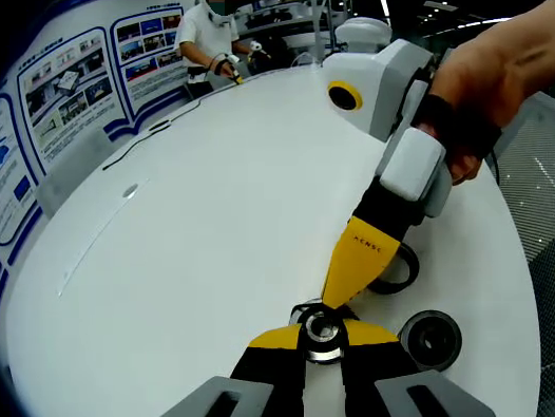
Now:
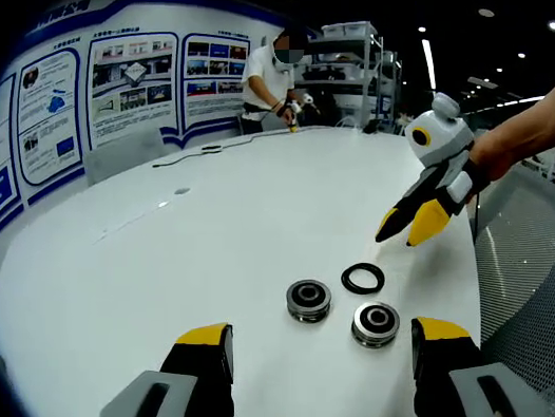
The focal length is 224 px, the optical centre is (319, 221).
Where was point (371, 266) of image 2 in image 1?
hidden
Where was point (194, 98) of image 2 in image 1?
[136, 81]
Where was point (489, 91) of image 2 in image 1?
[448, 13]
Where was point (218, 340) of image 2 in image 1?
on the gripper
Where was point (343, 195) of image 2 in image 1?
[323, 142]
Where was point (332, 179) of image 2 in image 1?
[304, 124]
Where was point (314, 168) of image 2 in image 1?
[279, 115]
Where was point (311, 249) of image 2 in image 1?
[304, 235]
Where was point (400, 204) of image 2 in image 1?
hidden
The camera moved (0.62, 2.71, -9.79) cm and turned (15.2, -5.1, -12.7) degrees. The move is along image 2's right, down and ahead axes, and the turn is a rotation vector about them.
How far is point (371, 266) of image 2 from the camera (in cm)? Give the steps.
In image 1: hidden, so can't triangulate
Estimated depth ~ 26.1 cm
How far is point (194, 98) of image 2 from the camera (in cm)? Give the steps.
In image 1: (136, 81)
Lens distortion: too large to triangulate
Estimated depth ~ 181.6 cm
